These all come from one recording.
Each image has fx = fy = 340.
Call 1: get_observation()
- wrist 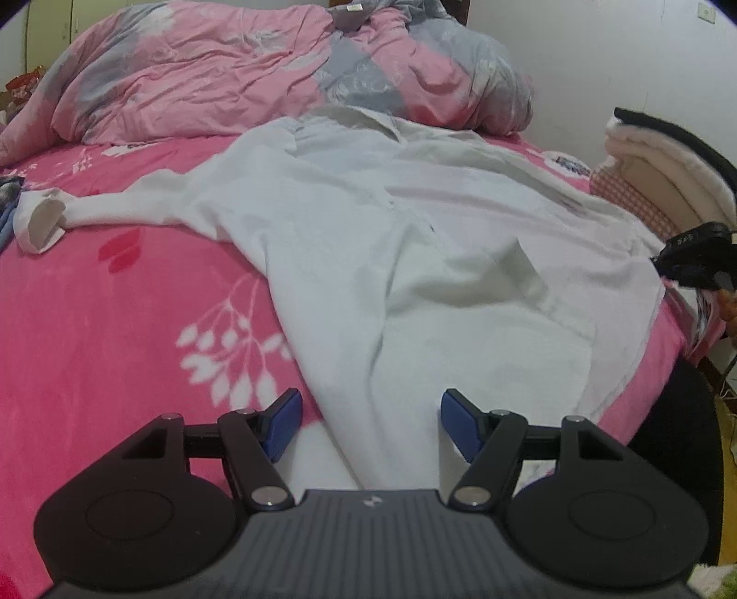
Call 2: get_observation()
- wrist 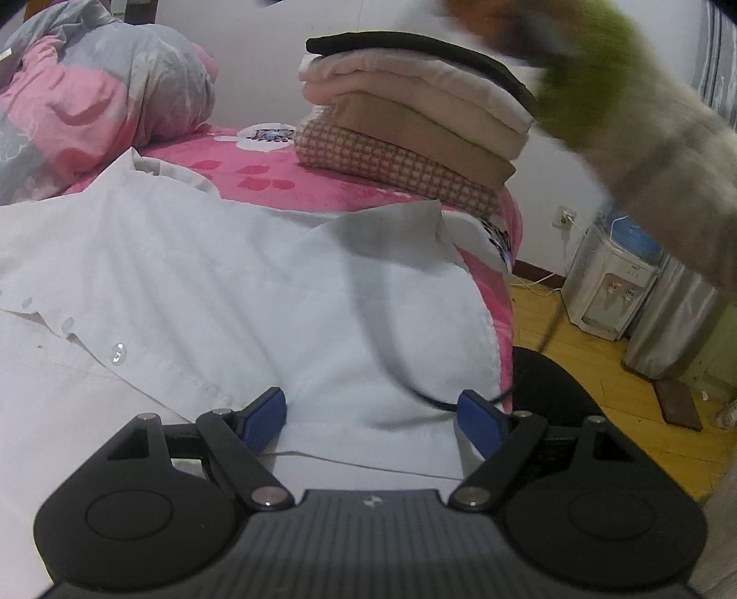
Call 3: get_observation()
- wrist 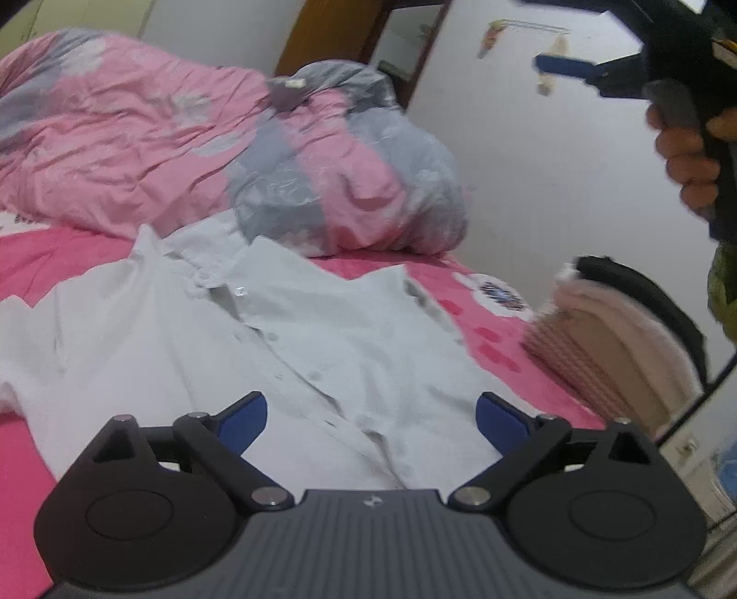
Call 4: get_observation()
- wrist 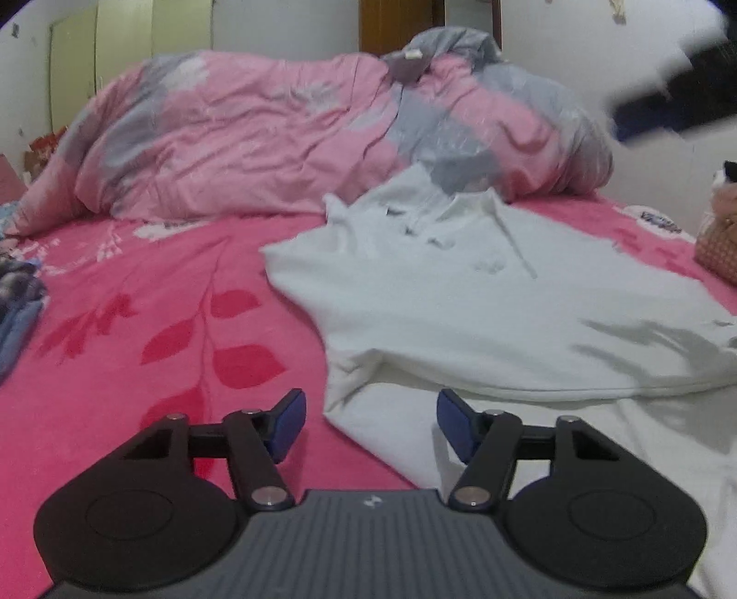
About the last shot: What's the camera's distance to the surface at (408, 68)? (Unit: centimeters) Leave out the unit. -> 63.7
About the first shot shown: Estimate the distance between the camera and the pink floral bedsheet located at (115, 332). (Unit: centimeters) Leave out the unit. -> 17.6
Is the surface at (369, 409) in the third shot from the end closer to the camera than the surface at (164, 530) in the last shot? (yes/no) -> no
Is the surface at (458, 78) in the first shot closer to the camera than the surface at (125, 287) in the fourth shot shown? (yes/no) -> no
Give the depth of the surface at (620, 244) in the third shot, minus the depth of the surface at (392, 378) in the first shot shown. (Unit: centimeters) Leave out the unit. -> 91.4
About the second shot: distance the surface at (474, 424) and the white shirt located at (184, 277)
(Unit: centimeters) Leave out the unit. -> 19.8
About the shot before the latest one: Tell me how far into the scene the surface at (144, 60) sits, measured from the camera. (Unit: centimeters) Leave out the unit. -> 47.1
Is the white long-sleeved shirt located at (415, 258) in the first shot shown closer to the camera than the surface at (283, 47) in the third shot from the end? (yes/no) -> yes
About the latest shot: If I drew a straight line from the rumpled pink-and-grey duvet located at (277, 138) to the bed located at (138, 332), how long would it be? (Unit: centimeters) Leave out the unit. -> 41.7
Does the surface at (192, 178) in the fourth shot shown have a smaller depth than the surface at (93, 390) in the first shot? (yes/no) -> no
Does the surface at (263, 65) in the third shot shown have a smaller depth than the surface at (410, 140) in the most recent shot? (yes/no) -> no
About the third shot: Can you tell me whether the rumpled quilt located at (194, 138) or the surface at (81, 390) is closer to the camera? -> surface at (81, 390)
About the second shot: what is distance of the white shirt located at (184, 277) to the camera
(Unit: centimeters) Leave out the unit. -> 20.8
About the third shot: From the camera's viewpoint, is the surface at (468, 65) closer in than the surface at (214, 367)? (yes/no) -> no
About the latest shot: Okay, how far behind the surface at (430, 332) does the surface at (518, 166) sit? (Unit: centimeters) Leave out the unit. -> 28.4
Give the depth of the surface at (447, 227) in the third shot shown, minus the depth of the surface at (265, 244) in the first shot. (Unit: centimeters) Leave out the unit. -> 47.3
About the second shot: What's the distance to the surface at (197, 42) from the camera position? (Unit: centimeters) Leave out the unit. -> 109.8
